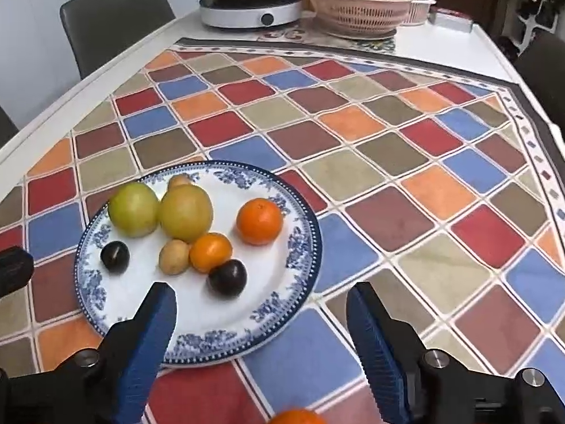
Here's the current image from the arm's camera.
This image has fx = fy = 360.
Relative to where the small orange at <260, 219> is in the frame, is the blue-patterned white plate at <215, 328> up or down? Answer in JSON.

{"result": "down"}

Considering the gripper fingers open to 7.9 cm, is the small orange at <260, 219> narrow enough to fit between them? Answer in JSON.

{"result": true}

